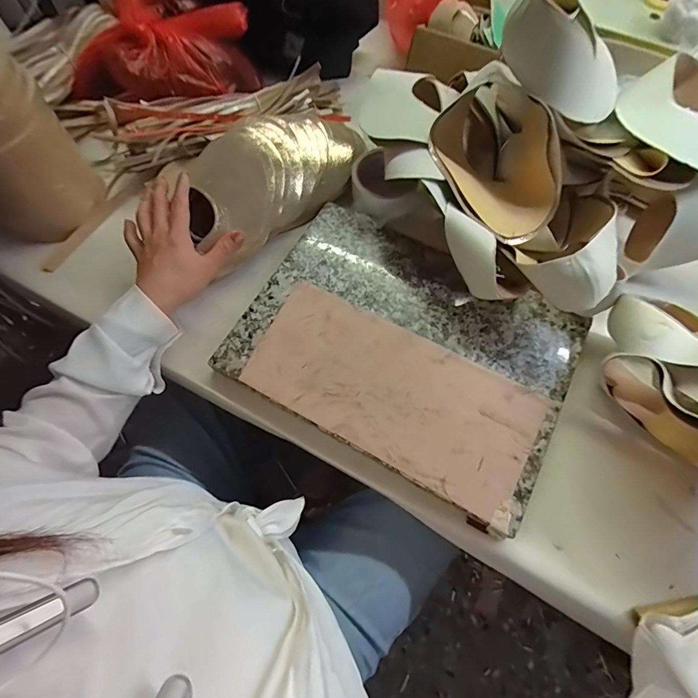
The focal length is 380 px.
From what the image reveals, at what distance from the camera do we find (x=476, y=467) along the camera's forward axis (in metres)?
0.40

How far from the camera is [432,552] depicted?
44.3 centimetres

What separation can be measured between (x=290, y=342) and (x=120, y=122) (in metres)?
0.46

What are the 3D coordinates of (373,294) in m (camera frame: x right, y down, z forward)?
(0.030, -0.069, 0.480)

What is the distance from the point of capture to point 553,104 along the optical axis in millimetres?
379

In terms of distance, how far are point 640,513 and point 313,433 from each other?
0.37 metres

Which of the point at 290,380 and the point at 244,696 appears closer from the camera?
the point at 244,696

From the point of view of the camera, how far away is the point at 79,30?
569 millimetres

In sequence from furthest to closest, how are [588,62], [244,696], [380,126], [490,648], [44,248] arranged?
[490,648]
[44,248]
[380,126]
[588,62]
[244,696]

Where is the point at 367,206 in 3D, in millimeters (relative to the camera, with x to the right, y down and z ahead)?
(25, -192, 511)

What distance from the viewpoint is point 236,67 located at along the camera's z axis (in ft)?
1.85

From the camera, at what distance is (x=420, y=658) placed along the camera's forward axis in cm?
91.2

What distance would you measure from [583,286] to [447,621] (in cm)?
93.1

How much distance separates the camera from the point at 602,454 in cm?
43.4

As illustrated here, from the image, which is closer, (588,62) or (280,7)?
(588,62)

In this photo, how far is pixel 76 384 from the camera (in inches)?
15.29

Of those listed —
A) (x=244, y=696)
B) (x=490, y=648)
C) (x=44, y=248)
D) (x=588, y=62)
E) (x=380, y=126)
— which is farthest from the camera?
(x=490, y=648)

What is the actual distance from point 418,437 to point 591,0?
708 mm

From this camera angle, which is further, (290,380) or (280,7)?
(280,7)

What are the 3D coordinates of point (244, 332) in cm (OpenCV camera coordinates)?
(-12.8, -2.0, 46.3)

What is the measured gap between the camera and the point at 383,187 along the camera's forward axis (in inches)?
22.01

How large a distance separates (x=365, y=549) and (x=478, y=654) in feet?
2.39

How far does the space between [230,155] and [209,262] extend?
134mm
